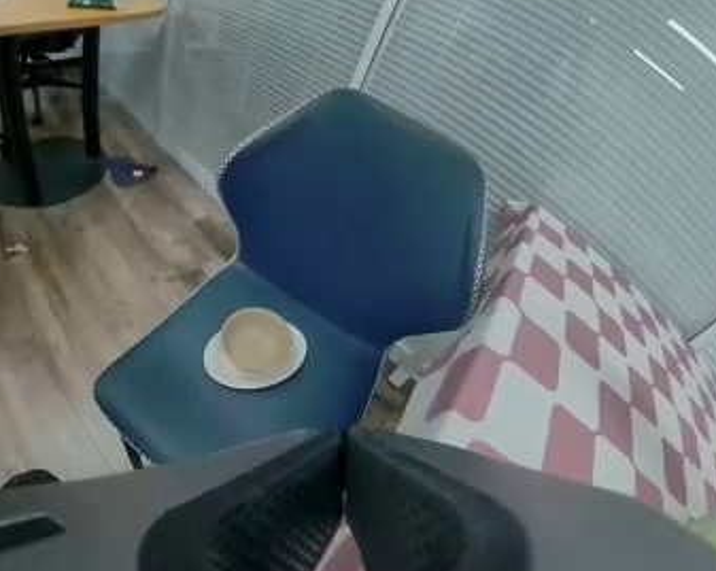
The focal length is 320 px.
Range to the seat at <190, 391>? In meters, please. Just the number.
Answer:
0.459
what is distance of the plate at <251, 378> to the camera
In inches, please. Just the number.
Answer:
20.1
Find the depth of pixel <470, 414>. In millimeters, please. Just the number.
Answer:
234
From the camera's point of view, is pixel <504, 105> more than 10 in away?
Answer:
yes
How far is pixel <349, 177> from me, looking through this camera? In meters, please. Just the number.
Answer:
0.494
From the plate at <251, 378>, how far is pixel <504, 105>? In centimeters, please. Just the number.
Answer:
78.7
